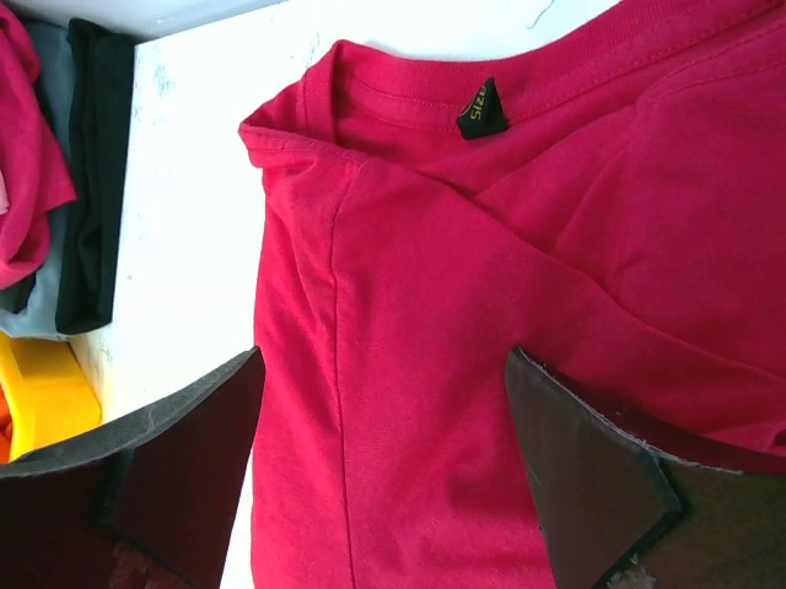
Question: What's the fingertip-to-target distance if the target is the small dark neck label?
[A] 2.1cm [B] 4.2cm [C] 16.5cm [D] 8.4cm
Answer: [D] 8.4cm

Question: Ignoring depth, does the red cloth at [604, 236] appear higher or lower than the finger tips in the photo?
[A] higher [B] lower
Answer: [A] higher

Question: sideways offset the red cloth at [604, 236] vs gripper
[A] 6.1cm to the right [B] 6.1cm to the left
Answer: [A] 6.1cm to the right

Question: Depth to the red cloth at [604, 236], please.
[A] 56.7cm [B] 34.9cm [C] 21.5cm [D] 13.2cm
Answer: [D] 13.2cm

